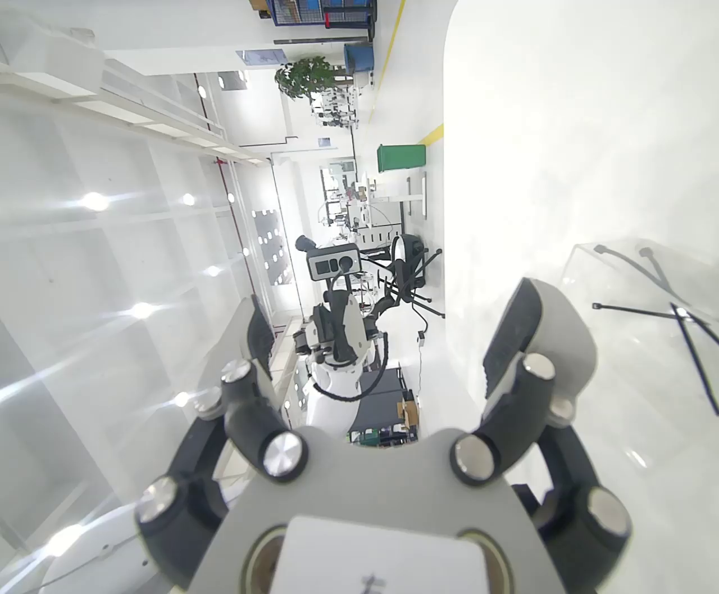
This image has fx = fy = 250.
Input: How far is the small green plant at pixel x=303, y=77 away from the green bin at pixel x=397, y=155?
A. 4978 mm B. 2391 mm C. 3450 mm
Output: C. 3450 mm
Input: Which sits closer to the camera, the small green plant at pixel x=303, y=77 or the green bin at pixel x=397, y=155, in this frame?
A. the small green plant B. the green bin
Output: B. the green bin
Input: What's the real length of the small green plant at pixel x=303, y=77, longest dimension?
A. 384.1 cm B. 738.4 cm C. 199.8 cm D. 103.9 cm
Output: D. 103.9 cm
